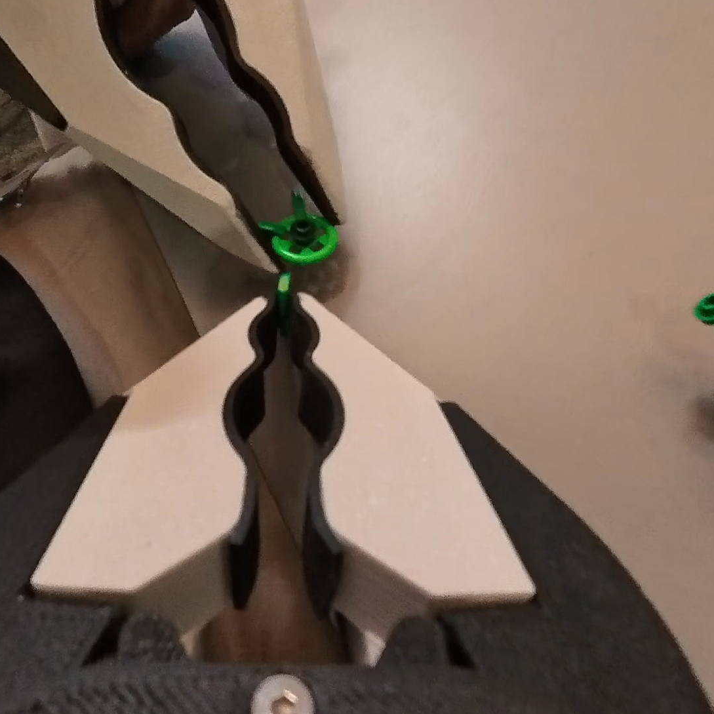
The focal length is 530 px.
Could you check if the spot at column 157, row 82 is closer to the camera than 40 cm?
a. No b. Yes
b. Yes
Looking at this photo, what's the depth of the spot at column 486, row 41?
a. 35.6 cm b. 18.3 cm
b. 18.3 cm
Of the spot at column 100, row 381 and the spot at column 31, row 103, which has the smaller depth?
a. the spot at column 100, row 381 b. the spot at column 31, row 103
b. the spot at column 31, row 103
